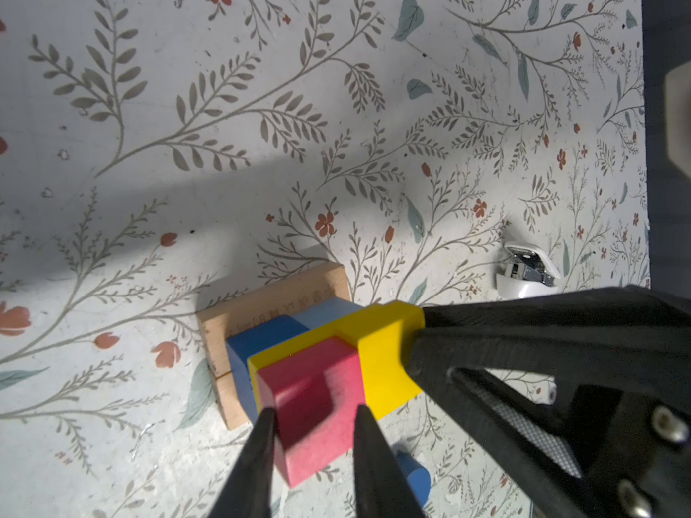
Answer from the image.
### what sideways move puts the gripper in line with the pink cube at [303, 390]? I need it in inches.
Left 0.1 in.

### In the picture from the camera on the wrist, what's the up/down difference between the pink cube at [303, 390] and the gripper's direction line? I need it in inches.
Up 0.3 in.

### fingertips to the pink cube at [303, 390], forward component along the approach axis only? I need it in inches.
0.2 in.

